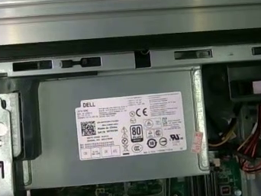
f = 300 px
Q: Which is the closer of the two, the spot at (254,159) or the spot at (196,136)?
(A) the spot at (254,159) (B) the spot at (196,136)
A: (B) the spot at (196,136)
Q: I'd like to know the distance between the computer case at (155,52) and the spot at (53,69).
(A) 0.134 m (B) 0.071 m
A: (B) 0.071 m
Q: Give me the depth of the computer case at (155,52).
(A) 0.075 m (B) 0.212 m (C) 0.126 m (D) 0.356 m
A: (B) 0.212 m
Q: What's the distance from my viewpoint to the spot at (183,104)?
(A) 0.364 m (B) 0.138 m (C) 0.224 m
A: (C) 0.224 m
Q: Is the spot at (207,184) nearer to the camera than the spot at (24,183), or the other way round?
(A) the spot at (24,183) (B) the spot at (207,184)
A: (A) the spot at (24,183)
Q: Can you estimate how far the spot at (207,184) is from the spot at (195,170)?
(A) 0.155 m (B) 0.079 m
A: (A) 0.155 m
